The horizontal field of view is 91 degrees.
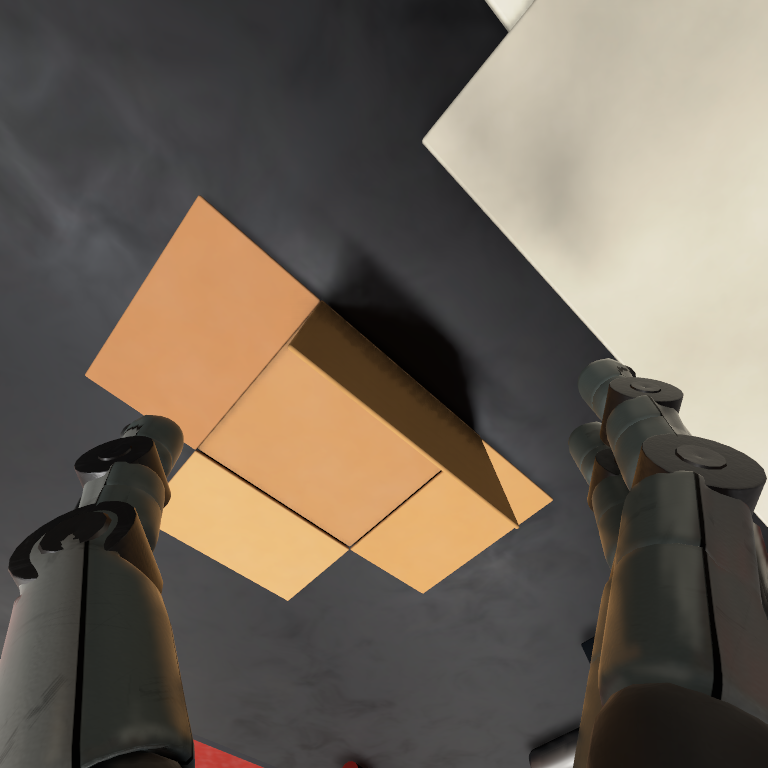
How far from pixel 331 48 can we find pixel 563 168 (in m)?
0.151

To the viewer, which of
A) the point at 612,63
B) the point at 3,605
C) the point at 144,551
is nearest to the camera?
the point at 144,551

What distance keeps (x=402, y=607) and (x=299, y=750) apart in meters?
0.332

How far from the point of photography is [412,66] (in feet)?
0.707

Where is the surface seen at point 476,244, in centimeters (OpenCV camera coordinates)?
(6.3, -9.5, 25.5)

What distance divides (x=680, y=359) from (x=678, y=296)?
0.161ft

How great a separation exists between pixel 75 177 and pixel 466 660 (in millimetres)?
582

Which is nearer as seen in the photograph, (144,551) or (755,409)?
(144,551)

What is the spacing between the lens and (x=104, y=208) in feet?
0.806

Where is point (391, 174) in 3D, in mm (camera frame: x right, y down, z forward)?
(5, -133, 238)

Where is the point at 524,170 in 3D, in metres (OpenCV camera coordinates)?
(0.085, -0.129, 0.227)

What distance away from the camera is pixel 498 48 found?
20.4 centimetres

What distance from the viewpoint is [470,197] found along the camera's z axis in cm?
24.3

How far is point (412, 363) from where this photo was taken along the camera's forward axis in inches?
11.43

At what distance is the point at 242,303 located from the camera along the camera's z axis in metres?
0.266

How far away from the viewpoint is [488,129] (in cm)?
21.9

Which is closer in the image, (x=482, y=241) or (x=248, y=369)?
(x=482, y=241)

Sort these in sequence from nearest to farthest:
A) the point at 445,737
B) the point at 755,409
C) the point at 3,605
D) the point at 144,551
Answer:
the point at 144,551
the point at 755,409
the point at 3,605
the point at 445,737

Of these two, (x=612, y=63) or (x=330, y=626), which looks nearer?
(x=612, y=63)

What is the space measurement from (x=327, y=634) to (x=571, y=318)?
41.6 centimetres

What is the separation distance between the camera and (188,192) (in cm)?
24.2

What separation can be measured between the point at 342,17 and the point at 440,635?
0.541m

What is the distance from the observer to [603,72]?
208 millimetres
